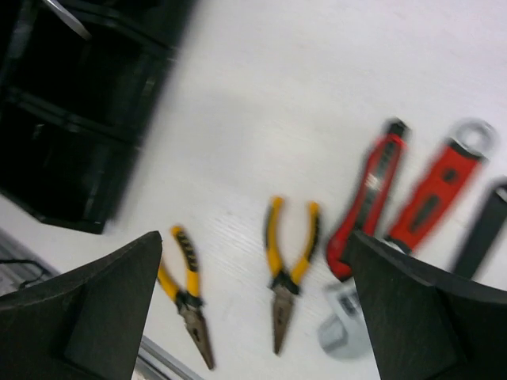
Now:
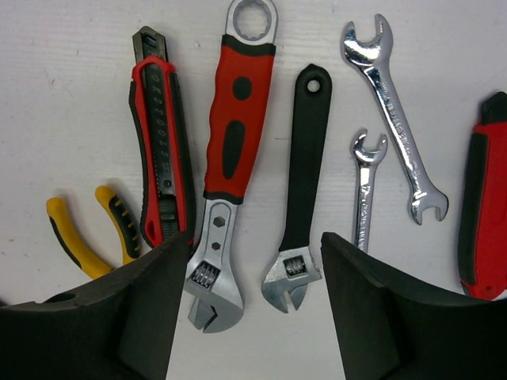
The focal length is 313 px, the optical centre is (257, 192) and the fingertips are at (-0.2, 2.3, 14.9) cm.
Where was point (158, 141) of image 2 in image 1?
[372, 189]
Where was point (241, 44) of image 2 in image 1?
[462, 149]
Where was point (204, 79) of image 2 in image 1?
[417, 162]
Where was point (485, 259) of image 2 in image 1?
out of view
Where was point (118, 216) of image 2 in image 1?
[314, 225]
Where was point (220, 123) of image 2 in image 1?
[424, 194]
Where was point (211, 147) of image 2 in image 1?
[410, 207]
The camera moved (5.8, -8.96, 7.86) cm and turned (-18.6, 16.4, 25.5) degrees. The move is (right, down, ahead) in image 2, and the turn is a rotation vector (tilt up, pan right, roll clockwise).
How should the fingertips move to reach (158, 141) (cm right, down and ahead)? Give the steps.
Match in image 1: (372, 189)
Lens distortion: small
Without the rotation = (372, 189) rotated by (18.6, -16.4, -25.5) degrees = (249, 58)
Parallax in x = 249 − 158 = 91 px
Pixels from centre = 249 − 257 = -8 px
Depth = (focal length × move right − pixels from centre × move ahead) / parallax = (313 × 5.8 − (-8) × 7.86) / 91 = (1815.4 − (-62.88)) / 91 = 1878.28 / 91 = 20.6 cm
Right of the camera = (x − centre x) × depth / focal length = (158 − 257) × 20.6 / 313 = -6.5 cm
Down from the camera = (y − centre y) × depth / focal length = (141 − 192) × 20.6 / 313 = -3.4 cm
From the fingertips = (right, down, depth) − fingertips = (-6.5, -3.4, 20.6) − (-0.2, 2.3, 14.9) = (-6.3, -5.7, 5.7) cm
Between the fingers? no
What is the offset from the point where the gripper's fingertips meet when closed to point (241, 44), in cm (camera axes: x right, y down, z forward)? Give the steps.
Match in image 1: (462, 149)
Lens distortion: small
Without the rotation = (462, 149) rotated by (18.6, -16.4, -25.5) degrees = (313, -18)
Parallax in x = 313 − 241 = 72 px
Pixels from centre = 313 − 257 = 56 px
Depth = (focal length × move right − pixels from centre × move ahead) / parallax = (313 × 5.8 − 56 × 7.86) / 72 = (1815.4 − 440.16) / 72 = 1375.24 / 72 = 19.1 cm
Right of the camera = (x − centre x) × depth / focal length = (241 − 257) × 19.1 / 313 = -1.0 cm
Down from the camera = (y − centre y) × depth / focal length = (44 − 192) × 19.1 / 313 = -9.0 cm
From the fingertips = (right, down, depth) − fingertips = (-1.0, -9.0, 19.1) − (-0.2, 2.3, 14.9) = (-0.8, -11.3, 4.2) cm
Between the fingers? no
